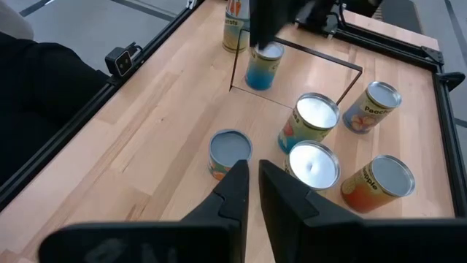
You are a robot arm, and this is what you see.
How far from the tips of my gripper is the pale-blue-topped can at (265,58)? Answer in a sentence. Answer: The pale-blue-topped can at (265,58) lies roughly 408 mm from the fingertips.
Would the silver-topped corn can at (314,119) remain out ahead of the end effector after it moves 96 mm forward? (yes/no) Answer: yes
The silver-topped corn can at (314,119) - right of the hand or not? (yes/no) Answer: yes
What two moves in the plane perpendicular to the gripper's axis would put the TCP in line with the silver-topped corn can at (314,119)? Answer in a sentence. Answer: The alignment correction needed for the silver-topped corn can at (314,119) in the gripper's frame is 109 mm right and 50 mm down.
